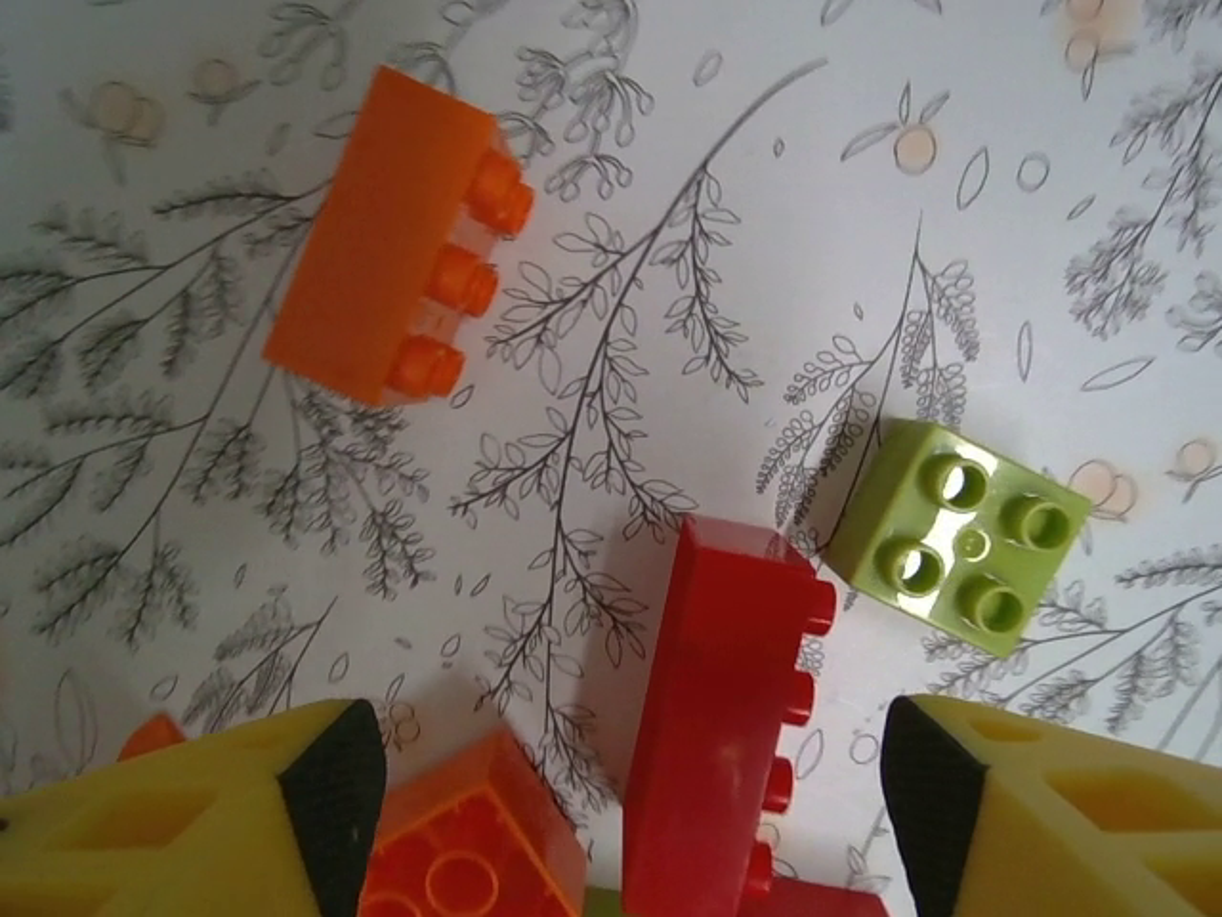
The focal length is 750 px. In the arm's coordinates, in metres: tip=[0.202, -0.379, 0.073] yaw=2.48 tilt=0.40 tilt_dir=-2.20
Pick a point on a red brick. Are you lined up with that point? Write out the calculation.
Red brick: at (736, 688)
Spot straight below the gripper: (633, 616)
Error right in the picture ≈ 0.017 m
Error up in the picture ≈ -0.003 m
Picture right, in the arm's axes = (cos(yaw), sin(yaw)) = (cos(2.48), sin(2.48)) = (-0.789, 0.614)
Picture up, in the arm's axes = (-sin(yaw), cos(yaw)) = (-0.614, -0.789)
Move = error right × picture right + error up × picture up = 0.017 × (-0.789, 0.614) + (-0.003) × (-0.614, -0.789) = (-0.012, 0.013) m
Goal = tip + move = (0.202, -0.379) + (-0.012, 0.013) = (0.190, -0.366) m
Distance to move = √((-0.012)² + 0.013²) = 0.018 m
Lined up (within 0.02 m)? 0.018 < 0.02, so yes
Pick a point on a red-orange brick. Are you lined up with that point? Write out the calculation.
Red-orange brick: at (468, 860)
Spot straight below the gripper: (633, 616)
Error right in the picture ≈ -0.030 m
Error up in the picture ≈ -0.038 m
Picture right, in the arm's axes = (cos(yaw), sin(yaw)) = (cos(2.48), sin(2.48)) = (-0.789, 0.614)
Picture up, in the arm's axes = (-sin(yaw), cos(yaw)) = (-0.614, -0.789)
Move = error right × picture right + error up × picture up = -0.030 × (-0.789, 0.614) + (-0.038) × (-0.614, -0.789) = (0.047, 0.012) m
Goal = tip + move = (0.202, -0.379) + (0.047, 0.012) = (0.249, -0.367) m
Distance to move = √(0.047² + 0.012²) = 0.049 m
Lined up (within 0.02 m)? 0.049 ≥ 0.02, so no
